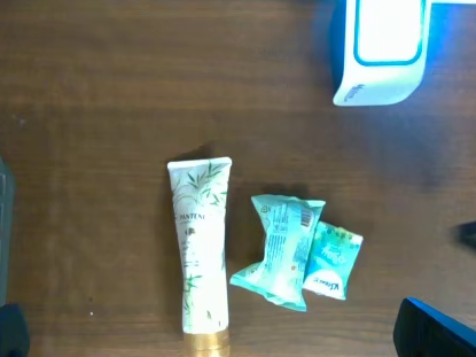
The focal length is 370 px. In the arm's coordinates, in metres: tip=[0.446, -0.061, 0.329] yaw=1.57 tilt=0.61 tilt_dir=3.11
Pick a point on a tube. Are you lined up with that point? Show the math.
Tube: pixel (199, 177)
Spot straight below the gripper: (207, 264)
Gap right in the picture ≈ -0.010 m
Gap up in the picture ≈ 0.095 m
Picture right, in the arm's axes = (cos(yaw), sin(yaw)) = (cos(1.57), sin(1.57)) = (0.001, 1.000)
Picture up, in the arm's axes = (-sin(yaw), cos(yaw)) = (-1.000, 0.001)
Move = gap right * picture right + gap up * picture up = -0.010 * (0.001, 1.000) + 0.095 * (-1.000, 0.001) = (-0.095, -0.010) m
Target = tip + move = (0.446, -0.061) + (-0.095, -0.010) = (0.351, -0.071) m
Length of the move = sqrt((-0.095)^2 + (-0.010)^2) = 0.096 m
Lined up (within 0.02 m)? 0.096 >= 0.02, so no
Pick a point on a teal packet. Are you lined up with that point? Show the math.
Teal packet: pixel (271, 277)
Spot straight below the gripper: (207, 264)
Gap right in the picture ≈ 0.066 m
Gap up in the picture ≈ -0.011 m
Picture right, in the arm's axes = (cos(yaw), sin(yaw)) = (cos(1.57), sin(1.57)) = (0.001, 1.000)
Picture up, in the arm's axes = (-sin(yaw), cos(yaw)) = (-1.000, 0.001)
Move = gap right * picture right + gap up * picture up = 0.066 * (0.001, 1.000) + (-0.011) * (-1.000, 0.001) = (0.011, 0.066) m
Target = tip + move = (0.446, -0.061) + (0.011, 0.066) = (0.457, 0.005) m
Length of the move = sqrt(0.011^2 + 0.066^2) = 0.067 m
Lined up (within 0.02 m)? 0.067 >= 0.02, so no
